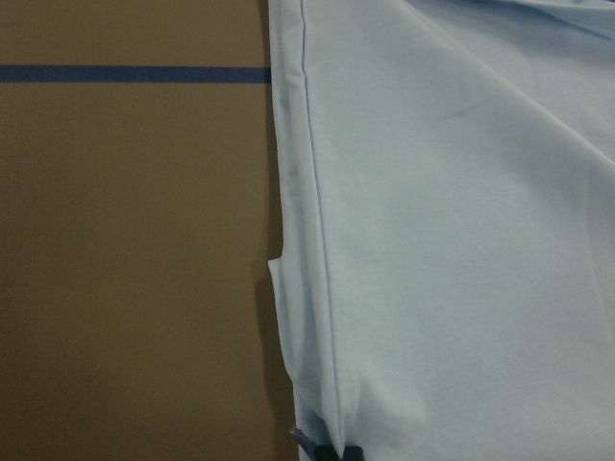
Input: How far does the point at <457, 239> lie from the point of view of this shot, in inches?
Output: 8.3 inches.
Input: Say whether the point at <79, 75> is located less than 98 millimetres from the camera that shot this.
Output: No.
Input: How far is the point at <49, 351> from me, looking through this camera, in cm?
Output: 17.0 centimetres.
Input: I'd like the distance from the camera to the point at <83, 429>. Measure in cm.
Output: 16.2 centimetres.
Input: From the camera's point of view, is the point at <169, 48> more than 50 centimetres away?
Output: No.
